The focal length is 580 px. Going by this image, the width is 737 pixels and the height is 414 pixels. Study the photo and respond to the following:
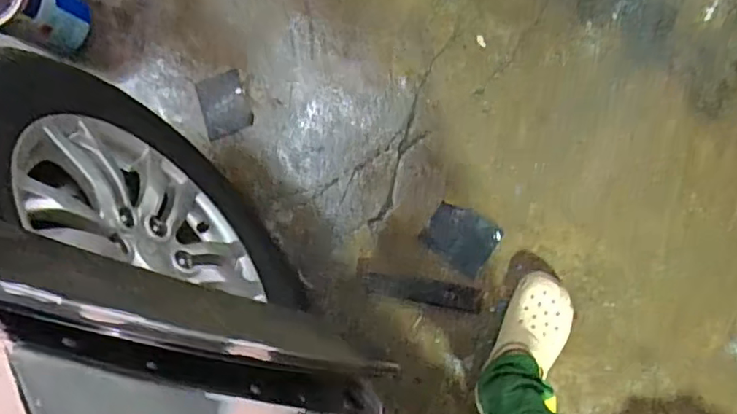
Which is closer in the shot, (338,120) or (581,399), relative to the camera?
(581,399)

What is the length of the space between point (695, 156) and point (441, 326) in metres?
0.593

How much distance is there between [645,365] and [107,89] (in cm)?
111.5

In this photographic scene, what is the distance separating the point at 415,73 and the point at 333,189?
0.996 ft

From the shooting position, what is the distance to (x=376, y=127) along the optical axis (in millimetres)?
1245

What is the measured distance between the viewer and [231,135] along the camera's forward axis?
1325mm

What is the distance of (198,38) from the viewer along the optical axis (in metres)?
1.382

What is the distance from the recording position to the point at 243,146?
1321 mm

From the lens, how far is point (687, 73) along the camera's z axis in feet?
3.733

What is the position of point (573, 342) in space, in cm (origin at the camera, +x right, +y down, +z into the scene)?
(39.6, 26.1, 112.2)

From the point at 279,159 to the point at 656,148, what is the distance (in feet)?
2.557

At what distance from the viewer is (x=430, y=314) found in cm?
117.9

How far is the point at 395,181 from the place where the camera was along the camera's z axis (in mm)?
1224

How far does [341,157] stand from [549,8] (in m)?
0.525

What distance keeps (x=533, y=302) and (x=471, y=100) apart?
1.404 ft

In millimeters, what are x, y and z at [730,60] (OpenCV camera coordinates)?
(706, -285, 1133)

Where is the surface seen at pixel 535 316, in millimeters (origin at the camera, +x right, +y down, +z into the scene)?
(309, 203, 1077)

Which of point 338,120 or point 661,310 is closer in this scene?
point 661,310

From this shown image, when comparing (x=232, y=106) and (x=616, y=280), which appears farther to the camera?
(x=232, y=106)

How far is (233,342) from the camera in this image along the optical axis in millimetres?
452

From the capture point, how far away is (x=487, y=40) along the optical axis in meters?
1.204
